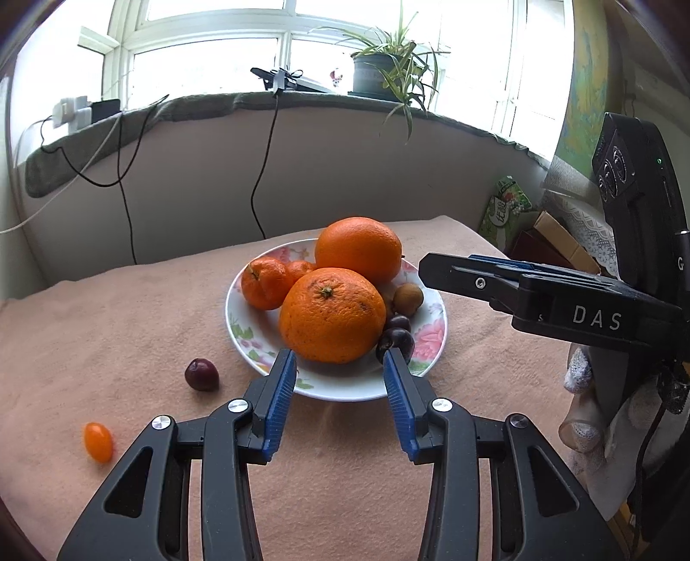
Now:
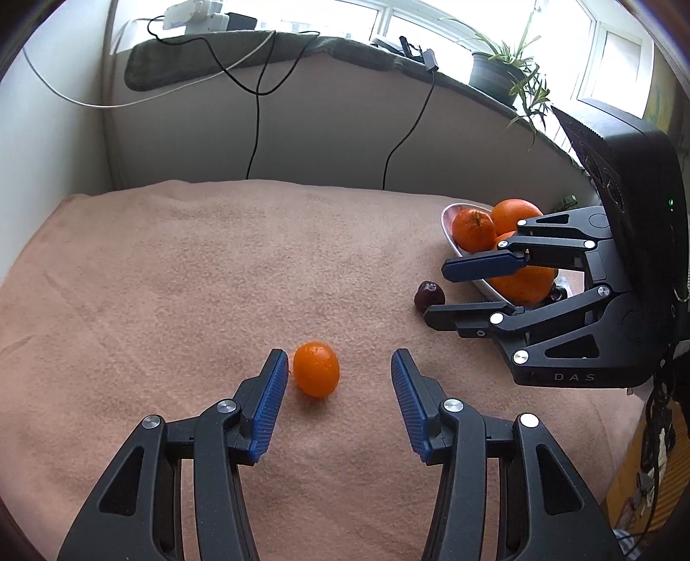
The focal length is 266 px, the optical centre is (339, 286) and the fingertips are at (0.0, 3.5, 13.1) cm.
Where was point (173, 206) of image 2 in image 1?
[55, 309]
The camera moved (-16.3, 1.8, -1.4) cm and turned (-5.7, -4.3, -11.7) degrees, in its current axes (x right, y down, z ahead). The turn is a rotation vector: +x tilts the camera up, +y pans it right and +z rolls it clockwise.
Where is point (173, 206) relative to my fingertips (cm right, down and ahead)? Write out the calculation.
Same point in image 1: (55, 309)
Lens distortion: too large to triangulate
Depth ≈ 21.2 cm
Right of the camera ≈ -16.2 cm
Down from the camera ≈ -7.7 cm
From the fingertips = (right, down, depth) − fingertips = (-16.2, -7.7, 21.2) − (0.0, 3.5, 13.1) = (-16.2, -11.2, 8.1) cm
Between the fingers? no
